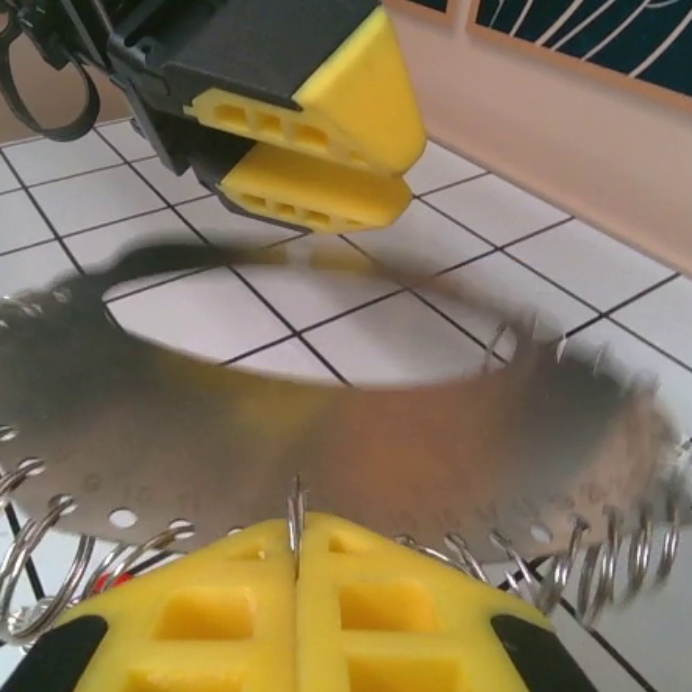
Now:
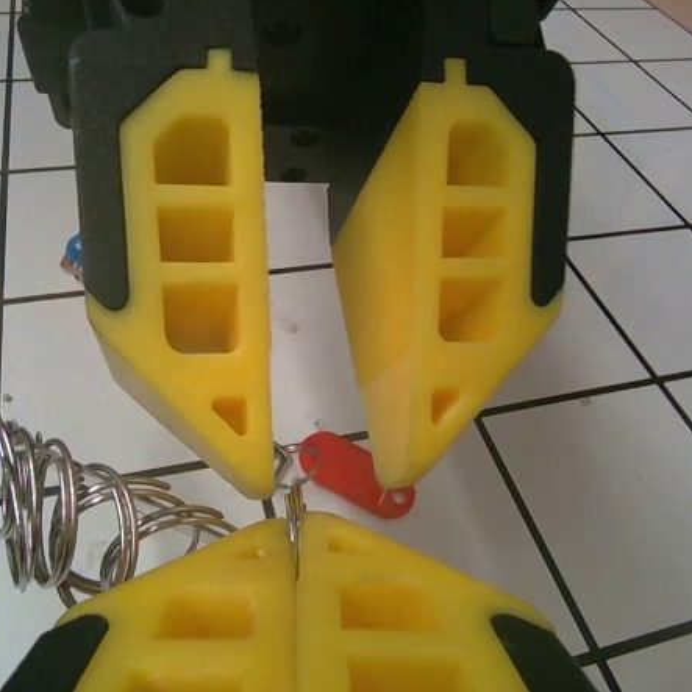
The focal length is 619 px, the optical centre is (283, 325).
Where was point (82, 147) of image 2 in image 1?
moved
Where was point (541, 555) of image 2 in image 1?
hidden
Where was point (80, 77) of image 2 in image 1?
moved
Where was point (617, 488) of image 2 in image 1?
hidden
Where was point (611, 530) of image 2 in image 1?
hidden
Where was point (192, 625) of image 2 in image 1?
on the gripper
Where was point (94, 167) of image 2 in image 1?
moved
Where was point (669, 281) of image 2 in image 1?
[395, 341]
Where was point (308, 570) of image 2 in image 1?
on the gripper
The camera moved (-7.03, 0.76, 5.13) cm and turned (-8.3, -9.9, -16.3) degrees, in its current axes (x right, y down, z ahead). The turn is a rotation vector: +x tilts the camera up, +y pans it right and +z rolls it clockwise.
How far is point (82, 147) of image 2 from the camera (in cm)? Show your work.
In image 1: it moved, so can't triangulate
Depth by eye ≈ 8.4 cm
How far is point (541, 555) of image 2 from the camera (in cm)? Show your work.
In image 1: hidden, so can't triangulate
Depth by eye ≈ 23.5 cm
